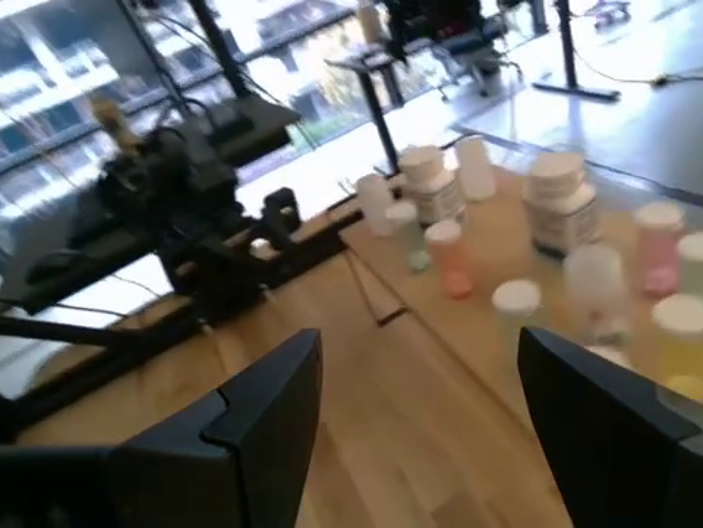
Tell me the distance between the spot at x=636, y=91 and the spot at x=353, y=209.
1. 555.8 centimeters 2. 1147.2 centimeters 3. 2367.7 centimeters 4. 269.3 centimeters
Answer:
4. 269.3 centimeters
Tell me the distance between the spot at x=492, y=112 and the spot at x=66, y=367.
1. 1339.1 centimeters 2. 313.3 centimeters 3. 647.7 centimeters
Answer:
2. 313.3 centimeters
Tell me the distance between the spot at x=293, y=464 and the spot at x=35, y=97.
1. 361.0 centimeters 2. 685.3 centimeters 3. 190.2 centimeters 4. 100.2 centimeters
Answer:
1. 361.0 centimeters
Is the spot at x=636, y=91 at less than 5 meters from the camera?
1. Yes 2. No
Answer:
1. Yes
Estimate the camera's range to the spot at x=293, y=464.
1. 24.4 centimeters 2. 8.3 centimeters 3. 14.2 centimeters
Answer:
2. 8.3 centimeters
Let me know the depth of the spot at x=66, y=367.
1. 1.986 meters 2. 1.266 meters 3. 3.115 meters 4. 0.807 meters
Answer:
4. 0.807 meters
